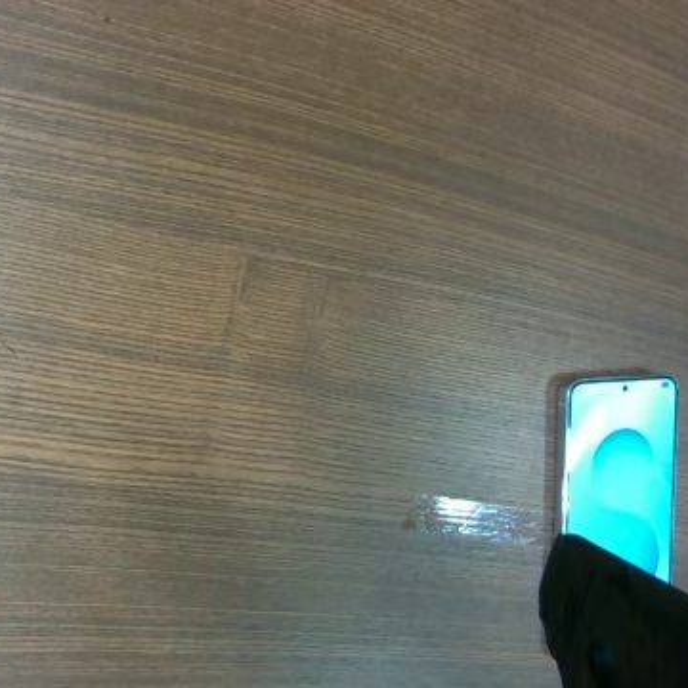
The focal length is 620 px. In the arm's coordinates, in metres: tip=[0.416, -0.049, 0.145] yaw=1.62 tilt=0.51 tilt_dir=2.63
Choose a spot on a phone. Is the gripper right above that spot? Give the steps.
Phone: pixel (620, 438)
Going straight down, the gripper lands at: (138, 418)
Offset right in the picture ≈ 0.237 m
Offset up in the picture ≈ -0.018 m
Picture right, in the arm's axes = (cos(yaw), sin(yaw)) = (cos(1.62), sin(1.62)) = (-0.049, 0.999)
Picture up, in the arm's axes = (-sin(yaw), cos(yaw)) = (-0.999, -0.049)
Move = offset right · picture right + offset up · picture up = 0.237 · (-0.049, 0.999) + (-0.018) · (-0.999, -0.049) = (0.006, 0.238) m
Goal = tip + move = (0.416, -0.049) + (0.006, 0.238) = (0.422, 0.189) m
Distance to move = √(0.006² + 0.238²) = 0.238 m
Lined up (within 0.02 m)? 0.238 ≥ 0.02, so no
